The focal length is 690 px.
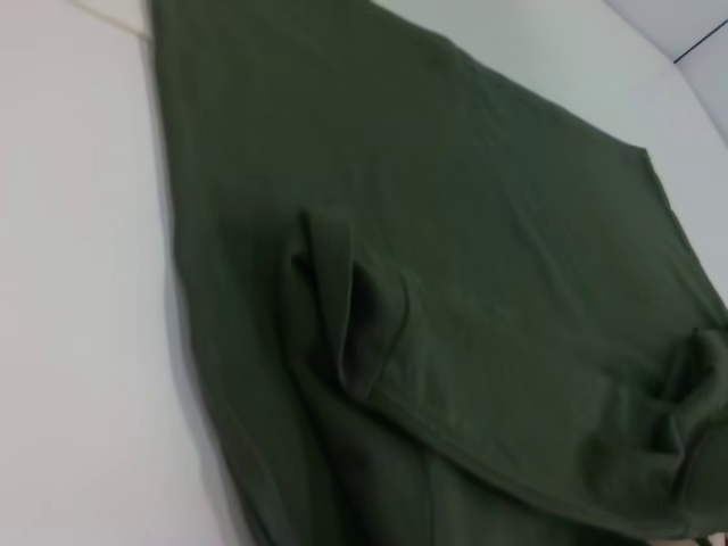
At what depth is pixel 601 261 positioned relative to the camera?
46.5 centimetres

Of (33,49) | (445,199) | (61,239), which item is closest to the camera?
(61,239)

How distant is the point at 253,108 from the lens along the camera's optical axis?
312 millimetres

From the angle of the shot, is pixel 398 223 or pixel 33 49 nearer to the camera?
pixel 33 49

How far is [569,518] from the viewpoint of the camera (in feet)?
0.975

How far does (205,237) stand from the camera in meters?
0.253

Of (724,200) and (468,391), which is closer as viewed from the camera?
(468,391)

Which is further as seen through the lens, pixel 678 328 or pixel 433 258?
pixel 678 328

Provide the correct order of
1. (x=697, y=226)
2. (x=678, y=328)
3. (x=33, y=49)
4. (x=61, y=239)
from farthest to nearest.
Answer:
(x=697, y=226) → (x=678, y=328) → (x=33, y=49) → (x=61, y=239)

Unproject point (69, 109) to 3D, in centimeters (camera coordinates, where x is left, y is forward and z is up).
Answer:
(10.1, 24.8, 6.0)

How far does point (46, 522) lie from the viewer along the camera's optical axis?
0.171m

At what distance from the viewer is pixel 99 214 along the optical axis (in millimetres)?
231

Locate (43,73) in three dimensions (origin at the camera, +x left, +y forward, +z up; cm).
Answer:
(11.1, 25.0, 7.3)

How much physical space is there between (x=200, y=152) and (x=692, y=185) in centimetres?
62.7

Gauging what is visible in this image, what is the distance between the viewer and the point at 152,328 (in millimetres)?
220

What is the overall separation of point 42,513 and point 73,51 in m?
0.174

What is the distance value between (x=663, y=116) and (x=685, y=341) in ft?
1.446

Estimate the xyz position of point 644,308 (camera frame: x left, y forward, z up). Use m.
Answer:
(-0.193, 0.469, -0.021)

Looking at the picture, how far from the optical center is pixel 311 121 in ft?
1.105

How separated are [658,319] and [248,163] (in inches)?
12.62

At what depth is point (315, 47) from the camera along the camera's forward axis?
0.377 metres

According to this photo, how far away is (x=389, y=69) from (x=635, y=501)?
10.68 inches

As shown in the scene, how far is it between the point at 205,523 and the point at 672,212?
54.3 centimetres
